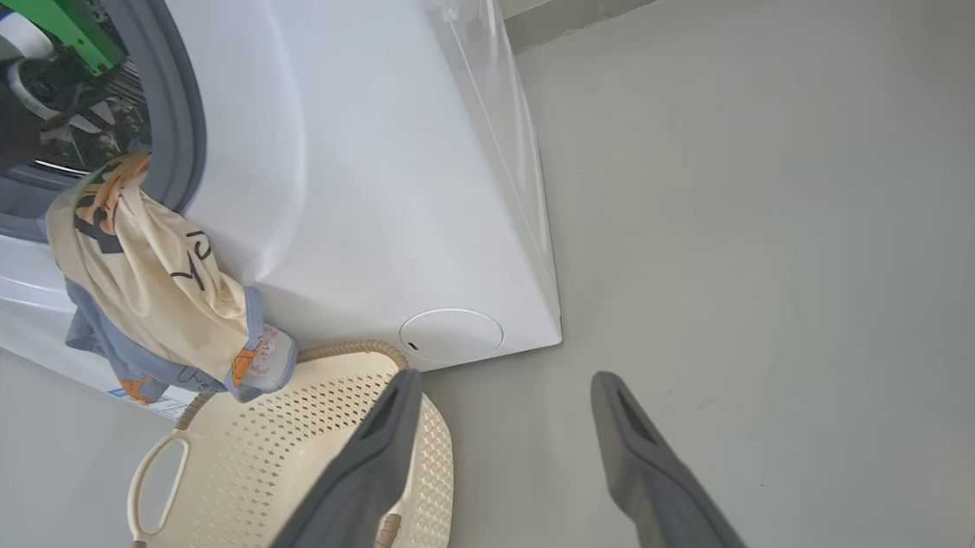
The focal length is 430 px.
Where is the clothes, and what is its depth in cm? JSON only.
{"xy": [162, 295], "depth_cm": 31.6}
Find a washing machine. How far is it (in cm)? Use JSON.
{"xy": [355, 174], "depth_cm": 27.8}
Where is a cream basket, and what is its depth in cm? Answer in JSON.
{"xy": [283, 471], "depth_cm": 49.8}
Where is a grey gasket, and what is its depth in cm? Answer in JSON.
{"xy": [172, 112], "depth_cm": 25.3}
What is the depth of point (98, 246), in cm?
30.4
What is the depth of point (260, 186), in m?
0.301
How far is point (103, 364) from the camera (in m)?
0.468
